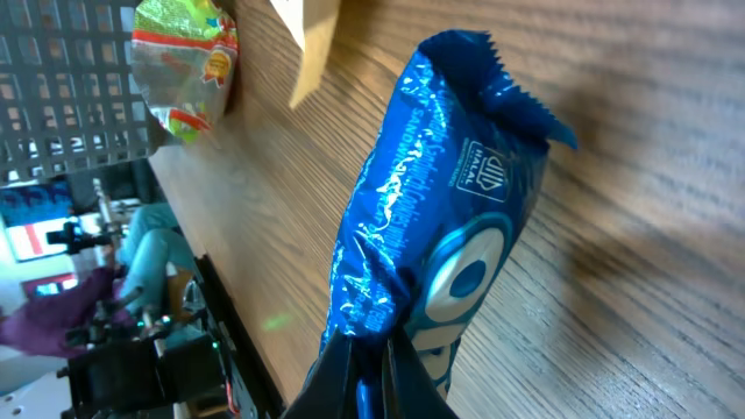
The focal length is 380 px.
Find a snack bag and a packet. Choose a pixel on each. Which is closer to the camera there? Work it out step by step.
Snack bag: at (184, 35), depth ≈ 31.4 cm
Packet: at (446, 192), depth ≈ 7.8 cm
Compare the depths: 7.8 < 31.4
Closer: packet
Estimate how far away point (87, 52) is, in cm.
41.3
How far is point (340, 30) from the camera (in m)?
0.211
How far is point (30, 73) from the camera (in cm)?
39.2
